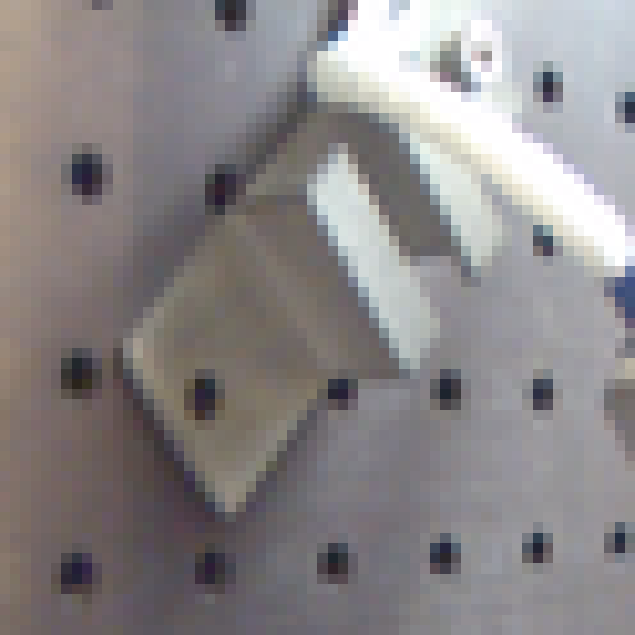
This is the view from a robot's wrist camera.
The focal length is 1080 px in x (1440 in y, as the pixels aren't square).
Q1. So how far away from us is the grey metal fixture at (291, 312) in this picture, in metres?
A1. 0.188

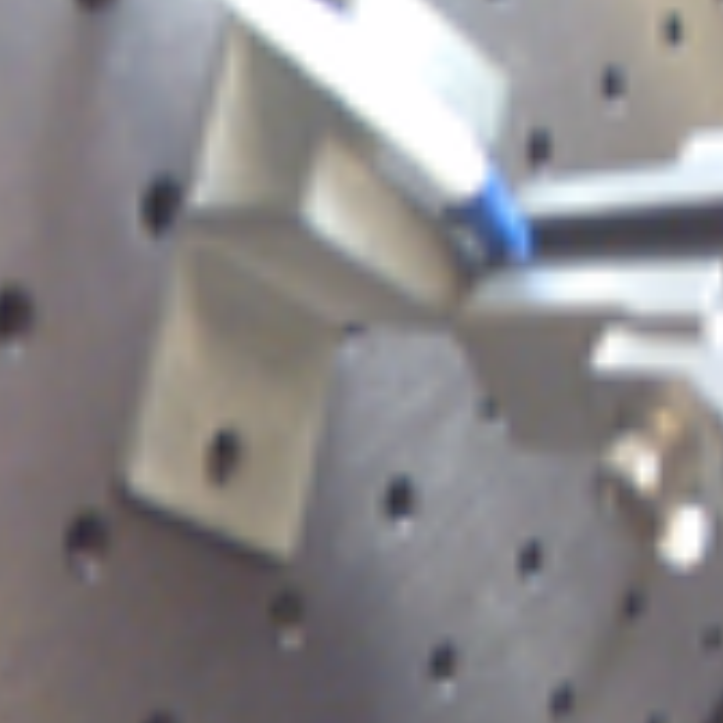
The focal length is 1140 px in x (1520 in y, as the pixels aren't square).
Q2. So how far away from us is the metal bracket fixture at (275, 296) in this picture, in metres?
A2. 0.158

